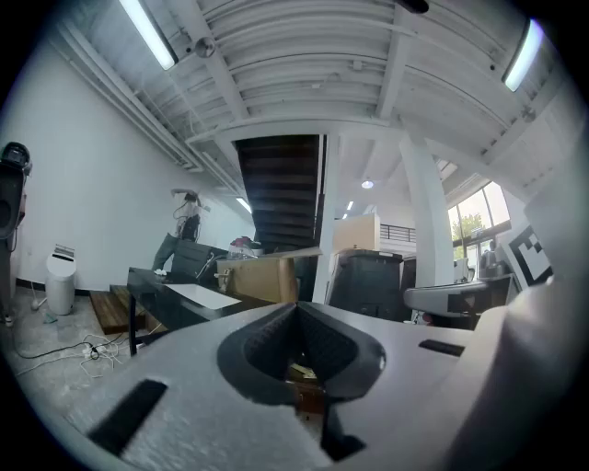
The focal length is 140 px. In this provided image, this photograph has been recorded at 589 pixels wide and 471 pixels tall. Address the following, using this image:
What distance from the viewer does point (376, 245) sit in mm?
2152

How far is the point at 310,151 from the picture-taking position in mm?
1827

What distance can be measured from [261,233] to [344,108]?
8.990 feet

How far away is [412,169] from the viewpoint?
1.11m

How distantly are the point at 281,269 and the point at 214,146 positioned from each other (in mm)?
2525

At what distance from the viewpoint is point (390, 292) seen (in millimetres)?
1011

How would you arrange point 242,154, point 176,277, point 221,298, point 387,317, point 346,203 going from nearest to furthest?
point 221,298, point 176,277, point 387,317, point 242,154, point 346,203

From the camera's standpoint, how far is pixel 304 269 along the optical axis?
1.93 m

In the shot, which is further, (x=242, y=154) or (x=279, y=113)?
(x=242, y=154)

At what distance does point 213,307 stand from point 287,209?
2.19 m

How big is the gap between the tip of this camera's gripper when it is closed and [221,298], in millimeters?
821

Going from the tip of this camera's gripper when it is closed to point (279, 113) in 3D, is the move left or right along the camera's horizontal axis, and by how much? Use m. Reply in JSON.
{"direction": "left", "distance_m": 0.203}

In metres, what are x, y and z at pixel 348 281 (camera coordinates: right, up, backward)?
(0.454, -0.406, -1.100)

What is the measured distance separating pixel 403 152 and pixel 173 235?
322.7cm

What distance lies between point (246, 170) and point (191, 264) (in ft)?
5.76

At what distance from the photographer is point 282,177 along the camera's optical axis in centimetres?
220.0

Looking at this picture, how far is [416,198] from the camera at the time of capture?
107.7 centimetres

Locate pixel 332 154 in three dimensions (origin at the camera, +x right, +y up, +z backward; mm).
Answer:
(413, 872, -1362)

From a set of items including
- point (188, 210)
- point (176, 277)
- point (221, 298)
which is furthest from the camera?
point (188, 210)

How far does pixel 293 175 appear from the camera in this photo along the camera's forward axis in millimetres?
2177

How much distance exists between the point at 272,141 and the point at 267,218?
4.787 ft

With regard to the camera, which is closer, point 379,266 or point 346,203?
point 379,266

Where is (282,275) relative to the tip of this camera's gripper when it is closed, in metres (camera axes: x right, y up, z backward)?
(-0.090, -0.218, -0.775)

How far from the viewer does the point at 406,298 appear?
0.13 m

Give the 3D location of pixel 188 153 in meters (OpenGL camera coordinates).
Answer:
(-1.850, 1.412, -1.865)

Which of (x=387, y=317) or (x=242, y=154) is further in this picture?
(x=242, y=154)

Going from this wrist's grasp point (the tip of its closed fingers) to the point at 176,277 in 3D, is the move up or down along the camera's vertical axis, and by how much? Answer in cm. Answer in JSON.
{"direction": "down", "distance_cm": 27.3}
